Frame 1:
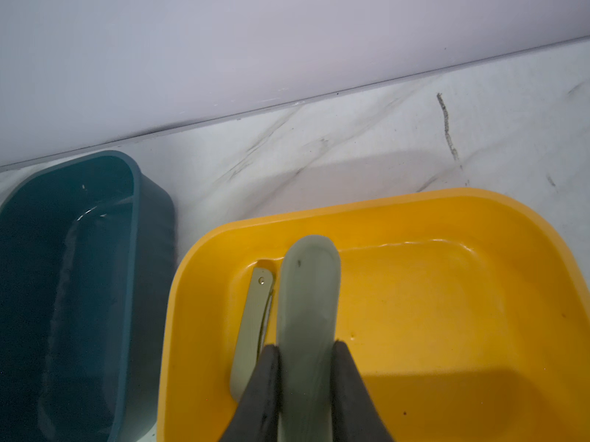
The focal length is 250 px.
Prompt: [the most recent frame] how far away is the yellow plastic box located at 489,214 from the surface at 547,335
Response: 0.073 m.

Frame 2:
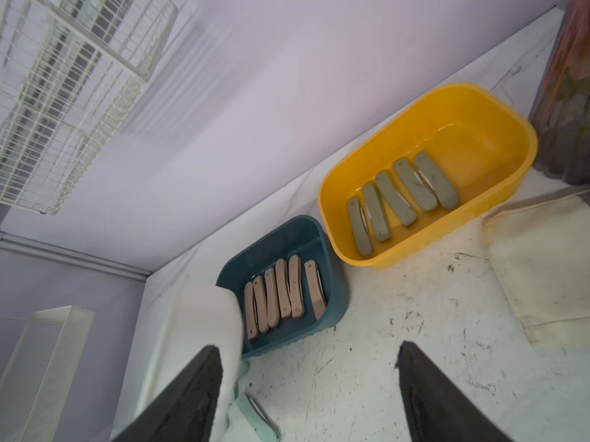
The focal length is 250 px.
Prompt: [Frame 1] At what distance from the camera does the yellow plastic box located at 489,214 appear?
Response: 0.160 m.

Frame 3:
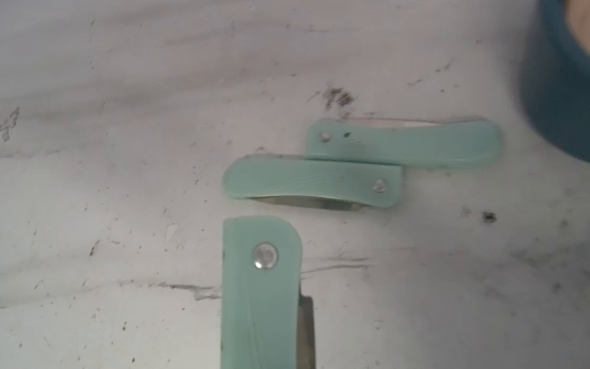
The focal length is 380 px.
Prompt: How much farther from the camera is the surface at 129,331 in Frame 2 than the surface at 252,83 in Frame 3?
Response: 0.535 m.

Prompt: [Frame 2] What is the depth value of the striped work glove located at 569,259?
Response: 0.221 m.

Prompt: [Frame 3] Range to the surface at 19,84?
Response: 0.285 m.

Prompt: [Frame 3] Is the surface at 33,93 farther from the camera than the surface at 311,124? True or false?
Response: True.

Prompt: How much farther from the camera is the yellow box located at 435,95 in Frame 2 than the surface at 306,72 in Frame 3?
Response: 0.080 m.

